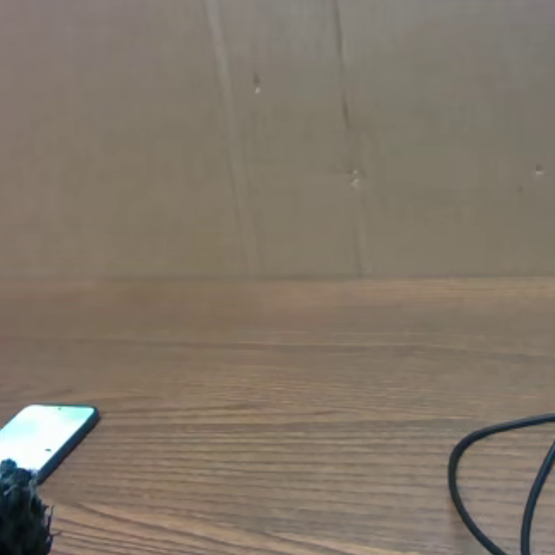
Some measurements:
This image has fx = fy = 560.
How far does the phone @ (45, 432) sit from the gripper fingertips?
41.0 cm
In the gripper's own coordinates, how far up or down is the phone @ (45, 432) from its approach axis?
20.6 cm down
